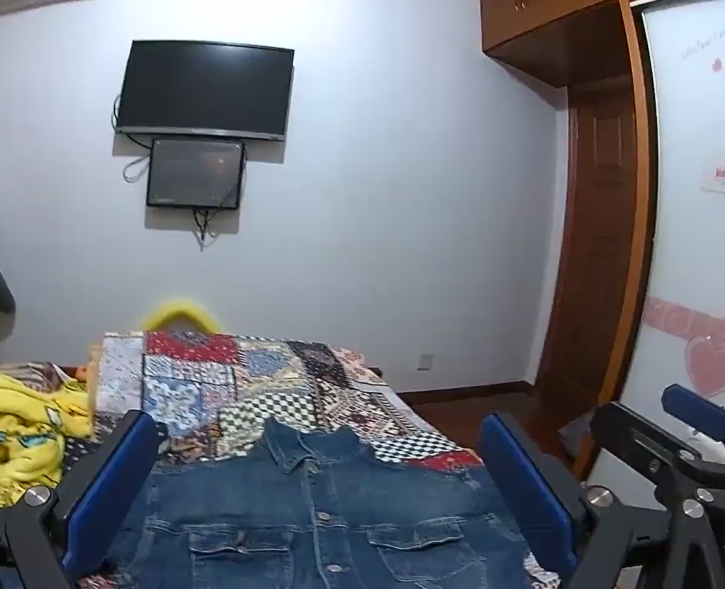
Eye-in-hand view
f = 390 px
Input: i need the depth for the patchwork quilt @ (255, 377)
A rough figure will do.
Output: About 0.9 metres
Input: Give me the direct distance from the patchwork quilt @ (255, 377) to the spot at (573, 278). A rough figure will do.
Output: About 2.0 metres
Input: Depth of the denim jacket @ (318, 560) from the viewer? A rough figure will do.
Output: About 0.4 metres
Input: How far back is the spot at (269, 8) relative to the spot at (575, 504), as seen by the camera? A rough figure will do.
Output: About 1.3 metres
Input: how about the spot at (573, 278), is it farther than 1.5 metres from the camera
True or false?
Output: True
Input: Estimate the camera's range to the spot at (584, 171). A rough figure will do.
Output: About 2.0 metres
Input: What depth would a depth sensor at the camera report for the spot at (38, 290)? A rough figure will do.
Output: About 1.3 metres
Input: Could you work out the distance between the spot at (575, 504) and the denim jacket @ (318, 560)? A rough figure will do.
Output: About 0.4 metres
